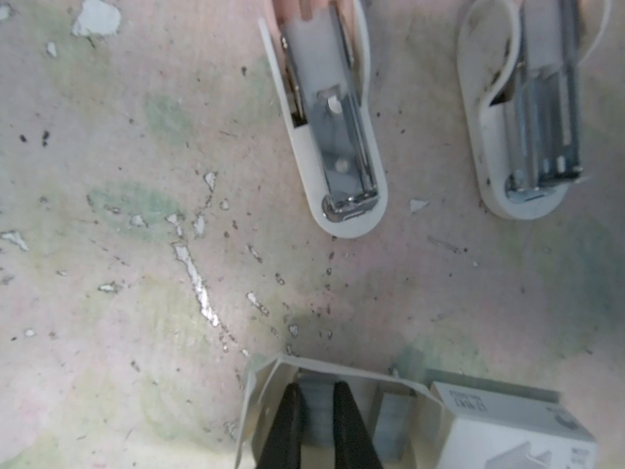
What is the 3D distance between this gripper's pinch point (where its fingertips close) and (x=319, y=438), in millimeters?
25

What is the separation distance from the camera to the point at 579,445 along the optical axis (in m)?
0.088

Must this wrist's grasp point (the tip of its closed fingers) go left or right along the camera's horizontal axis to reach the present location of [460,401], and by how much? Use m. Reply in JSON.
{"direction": "right", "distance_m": 0.055}

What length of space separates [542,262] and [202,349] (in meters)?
0.135

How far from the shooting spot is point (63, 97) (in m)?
0.096

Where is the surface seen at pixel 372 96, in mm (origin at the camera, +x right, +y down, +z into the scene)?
(22, -46, 97)

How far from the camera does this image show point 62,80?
0.095 metres

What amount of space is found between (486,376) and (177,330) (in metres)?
0.124

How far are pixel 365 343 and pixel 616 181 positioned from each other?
4.36 inches

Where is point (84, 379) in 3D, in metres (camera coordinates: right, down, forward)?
(-0.090, 0.053, 0.102)

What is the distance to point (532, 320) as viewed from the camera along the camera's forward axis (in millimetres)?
102

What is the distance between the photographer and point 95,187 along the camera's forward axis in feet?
0.320

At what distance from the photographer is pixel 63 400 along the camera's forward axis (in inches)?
4.01

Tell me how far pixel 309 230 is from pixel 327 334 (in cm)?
3.8

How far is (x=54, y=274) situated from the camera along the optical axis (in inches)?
3.91

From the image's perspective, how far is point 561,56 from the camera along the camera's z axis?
0.081m

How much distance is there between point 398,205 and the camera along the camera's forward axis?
3.91 inches

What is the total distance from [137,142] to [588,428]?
0.680ft

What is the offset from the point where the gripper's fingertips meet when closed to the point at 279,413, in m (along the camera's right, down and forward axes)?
(-0.009, -0.007, -0.020)

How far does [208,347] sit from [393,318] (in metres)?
0.073

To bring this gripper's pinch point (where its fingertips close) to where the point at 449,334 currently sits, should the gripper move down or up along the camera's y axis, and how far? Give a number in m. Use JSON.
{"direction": "up", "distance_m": 0.017}

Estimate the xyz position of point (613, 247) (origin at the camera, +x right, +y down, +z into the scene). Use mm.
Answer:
(116, 4, 101)
